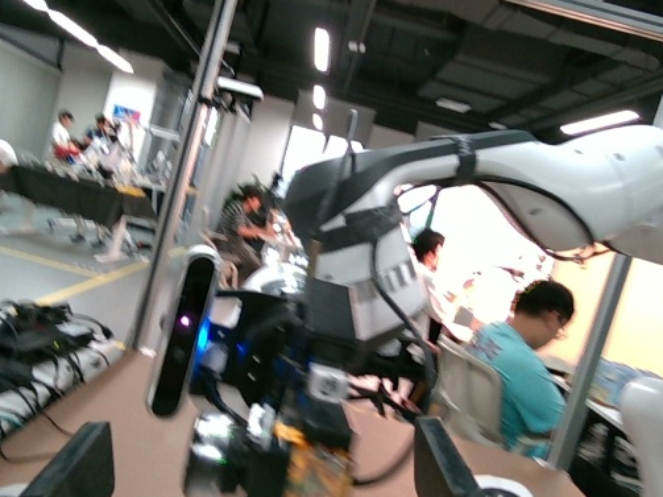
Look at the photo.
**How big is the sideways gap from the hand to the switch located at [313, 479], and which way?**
About 1.9 centimeters to the right.

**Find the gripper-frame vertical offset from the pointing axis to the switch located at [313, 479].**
It's 9.4 centimeters down in the gripper's frame.

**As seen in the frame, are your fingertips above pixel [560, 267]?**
No.

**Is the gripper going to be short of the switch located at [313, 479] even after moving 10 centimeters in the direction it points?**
Yes

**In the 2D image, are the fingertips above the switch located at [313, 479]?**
Yes.

